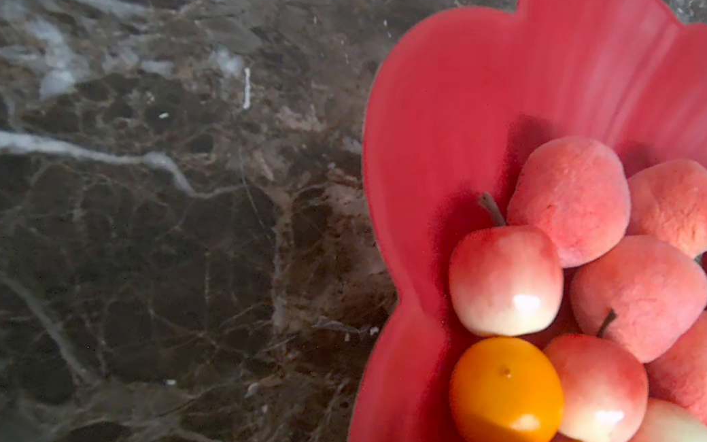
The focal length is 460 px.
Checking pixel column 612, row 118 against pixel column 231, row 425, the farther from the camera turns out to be pixel column 612, row 118.
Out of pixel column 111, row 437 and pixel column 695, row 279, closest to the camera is pixel column 111, row 437.
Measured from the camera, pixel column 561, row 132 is 16.5 centimetres away.
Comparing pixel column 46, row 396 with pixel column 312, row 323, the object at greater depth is pixel column 312, row 323.
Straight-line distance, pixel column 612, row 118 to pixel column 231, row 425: 16.8 centimetres.
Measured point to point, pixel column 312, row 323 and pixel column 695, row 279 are 12.7 centimetres apart.
